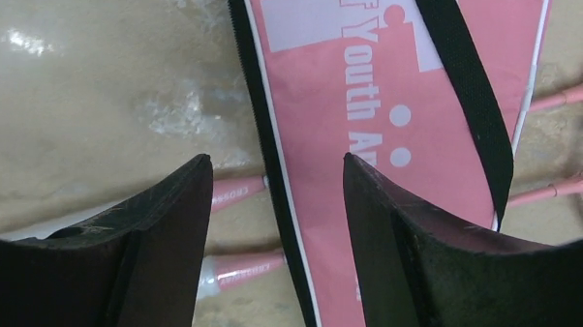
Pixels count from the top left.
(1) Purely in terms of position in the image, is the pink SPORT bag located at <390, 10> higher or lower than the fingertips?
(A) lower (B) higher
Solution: B
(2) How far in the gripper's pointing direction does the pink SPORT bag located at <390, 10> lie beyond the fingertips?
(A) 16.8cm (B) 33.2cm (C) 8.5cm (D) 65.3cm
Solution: C
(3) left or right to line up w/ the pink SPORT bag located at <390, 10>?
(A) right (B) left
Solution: A
